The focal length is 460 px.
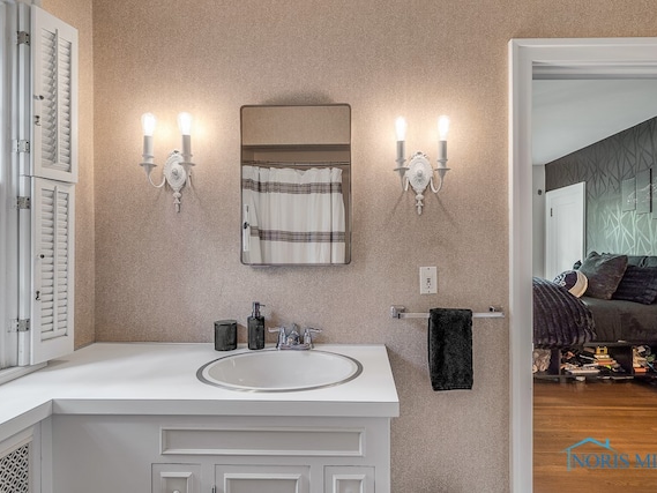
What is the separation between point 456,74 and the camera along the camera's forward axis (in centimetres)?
190

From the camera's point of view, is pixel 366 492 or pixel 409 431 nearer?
pixel 366 492

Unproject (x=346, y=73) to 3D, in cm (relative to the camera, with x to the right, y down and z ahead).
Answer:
(8, -72, 191)

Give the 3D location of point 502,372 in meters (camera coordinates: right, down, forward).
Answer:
(0.72, 0.52, 1.91)

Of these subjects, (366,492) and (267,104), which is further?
(267,104)

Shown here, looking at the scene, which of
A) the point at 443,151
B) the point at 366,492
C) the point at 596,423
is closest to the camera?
the point at 366,492

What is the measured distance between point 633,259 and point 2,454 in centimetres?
250

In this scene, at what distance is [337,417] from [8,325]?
1136 millimetres

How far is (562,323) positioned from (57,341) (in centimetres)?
212

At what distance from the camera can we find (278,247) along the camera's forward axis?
6.26 ft

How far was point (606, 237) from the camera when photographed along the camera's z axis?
2.18 meters

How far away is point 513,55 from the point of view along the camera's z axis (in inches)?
73.4

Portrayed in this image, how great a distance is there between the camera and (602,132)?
7.62 feet

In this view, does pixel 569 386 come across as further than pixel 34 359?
Yes

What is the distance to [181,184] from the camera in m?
1.91

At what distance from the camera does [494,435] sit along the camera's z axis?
6.22ft

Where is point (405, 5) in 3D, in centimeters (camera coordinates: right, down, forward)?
(32, -100, 190)

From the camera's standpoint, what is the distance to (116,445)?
1325mm

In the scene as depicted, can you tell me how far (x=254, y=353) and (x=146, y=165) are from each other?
0.88 meters

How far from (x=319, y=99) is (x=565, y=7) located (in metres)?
1.08

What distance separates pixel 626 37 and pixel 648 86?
40cm

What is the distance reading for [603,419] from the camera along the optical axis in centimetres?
220

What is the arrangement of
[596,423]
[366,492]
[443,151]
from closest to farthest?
[366,492] → [443,151] → [596,423]
